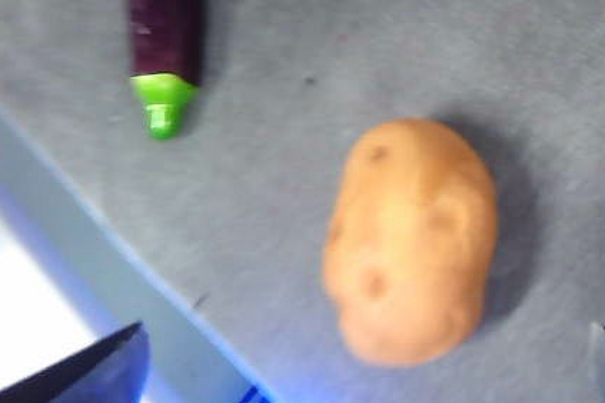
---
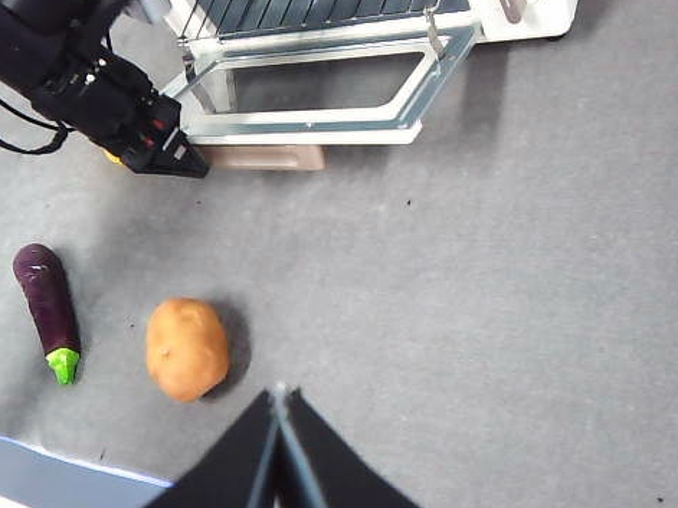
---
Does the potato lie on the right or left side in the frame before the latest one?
Right

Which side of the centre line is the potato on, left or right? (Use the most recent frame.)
Left

